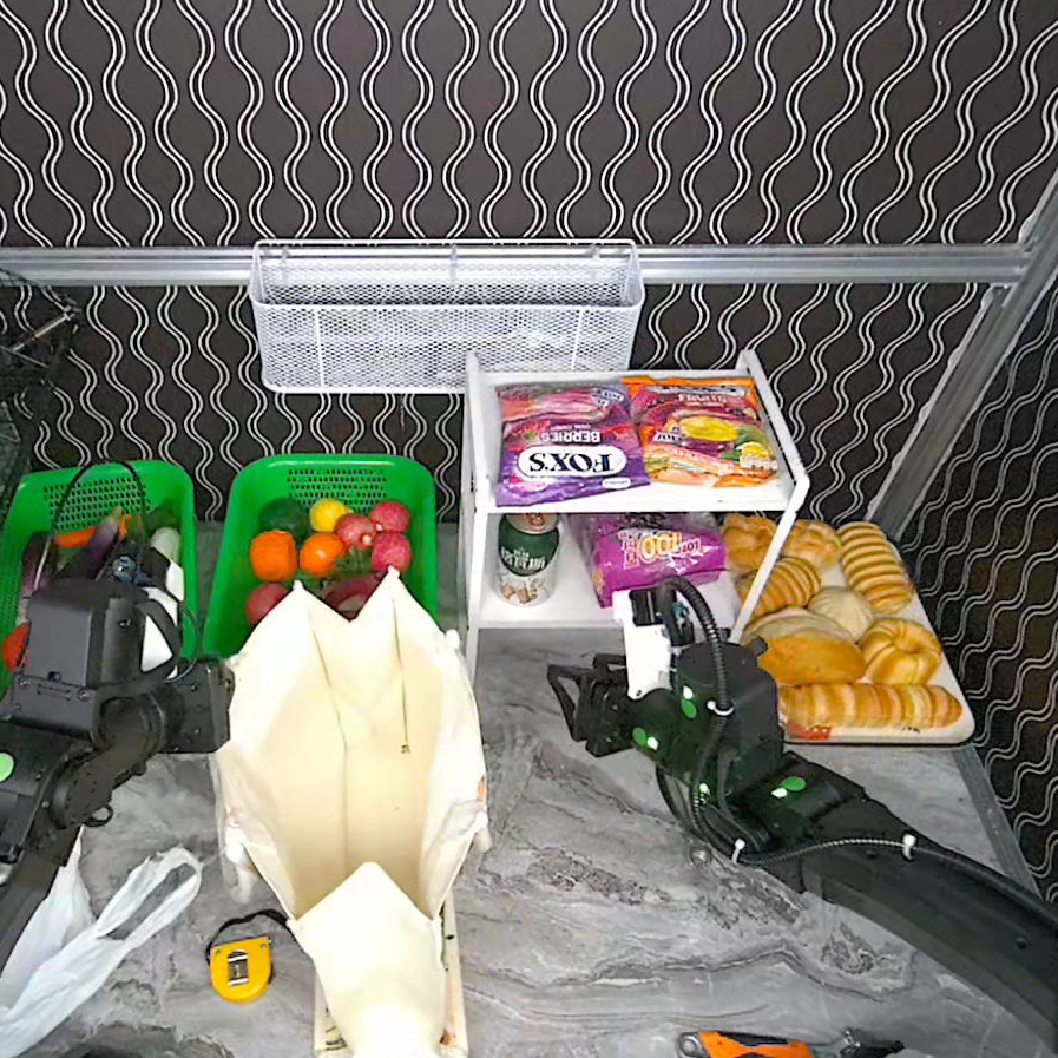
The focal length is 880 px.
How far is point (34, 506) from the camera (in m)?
1.150
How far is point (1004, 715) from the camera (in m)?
0.996
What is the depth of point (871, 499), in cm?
122.4
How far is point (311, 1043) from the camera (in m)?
0.816
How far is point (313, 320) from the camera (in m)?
0.866
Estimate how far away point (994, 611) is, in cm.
101.9
